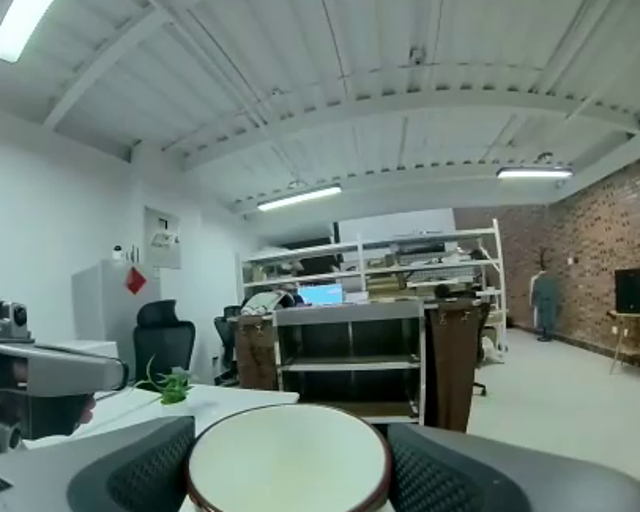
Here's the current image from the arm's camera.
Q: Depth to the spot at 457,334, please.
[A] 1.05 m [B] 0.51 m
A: [A] 1.05 m
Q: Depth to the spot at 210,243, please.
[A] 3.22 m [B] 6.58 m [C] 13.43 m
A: [A] 3.22 m
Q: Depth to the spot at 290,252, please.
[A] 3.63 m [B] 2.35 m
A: [A] 3.63 m
